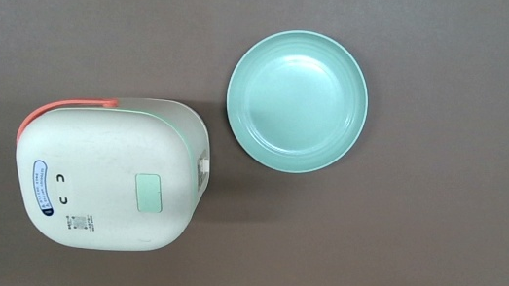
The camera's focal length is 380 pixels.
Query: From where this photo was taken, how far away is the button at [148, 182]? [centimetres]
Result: Around 39.9 centimetres.
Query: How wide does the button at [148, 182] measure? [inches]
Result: Something like 1.0 inches.
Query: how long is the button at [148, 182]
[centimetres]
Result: I'd say 4.2 centimetres.
